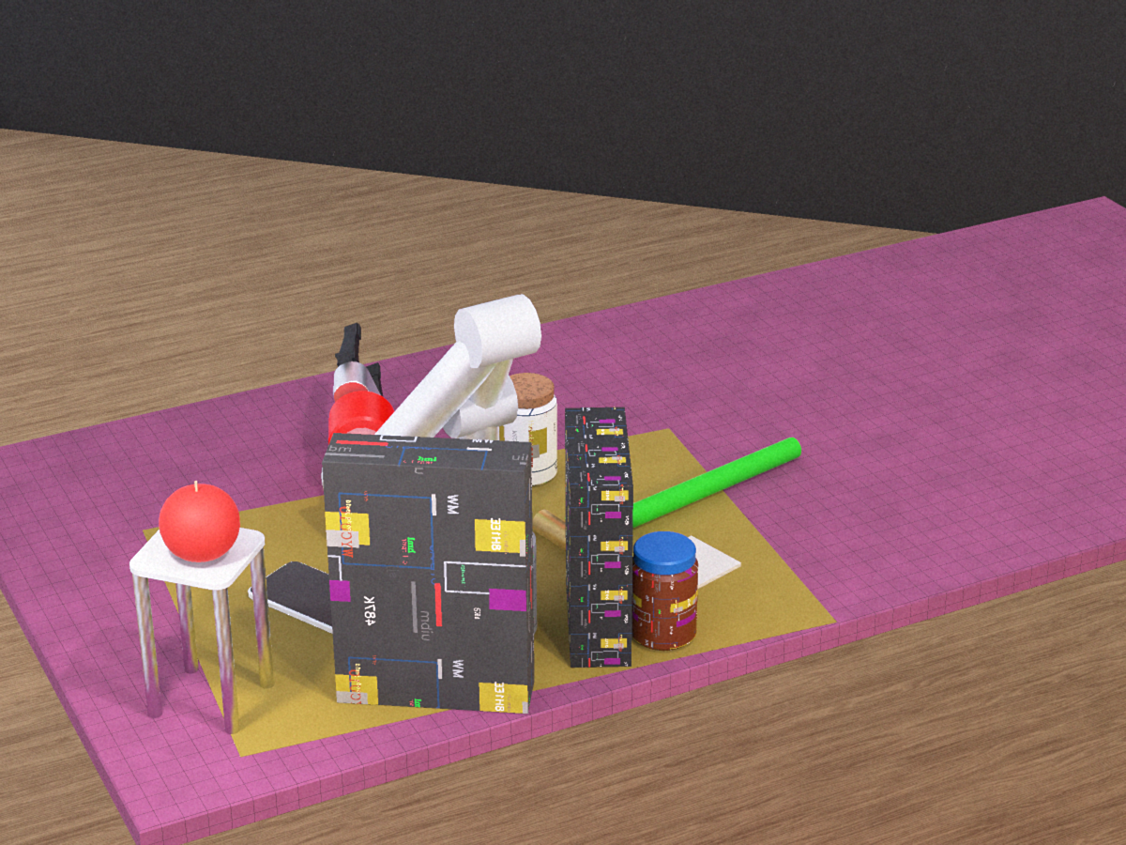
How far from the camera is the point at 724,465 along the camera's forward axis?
2676 millimetres

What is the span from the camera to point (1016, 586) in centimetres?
253.5

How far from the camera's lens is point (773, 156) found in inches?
213.26

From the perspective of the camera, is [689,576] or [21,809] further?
[21,809]

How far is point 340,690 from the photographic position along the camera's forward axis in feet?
7.589

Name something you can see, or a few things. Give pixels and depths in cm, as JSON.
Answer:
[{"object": "jar", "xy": [664, 591], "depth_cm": 235.4}]

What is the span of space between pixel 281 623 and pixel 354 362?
364 mm

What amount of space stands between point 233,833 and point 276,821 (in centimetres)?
6.7

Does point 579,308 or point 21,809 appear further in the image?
point 579,308

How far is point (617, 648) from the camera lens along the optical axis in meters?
2.361

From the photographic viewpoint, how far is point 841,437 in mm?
2781

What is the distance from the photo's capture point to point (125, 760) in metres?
2.244

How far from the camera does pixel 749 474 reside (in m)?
2.680

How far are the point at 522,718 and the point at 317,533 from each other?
0.410m

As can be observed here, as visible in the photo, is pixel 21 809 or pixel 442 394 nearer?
pixel 442 394

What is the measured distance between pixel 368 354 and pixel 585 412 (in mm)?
2525

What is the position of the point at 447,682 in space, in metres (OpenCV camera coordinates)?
(-0.112, 0.251, 2.295)

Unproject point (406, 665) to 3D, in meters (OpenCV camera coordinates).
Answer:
(-0.151, 0.234, 2.290)
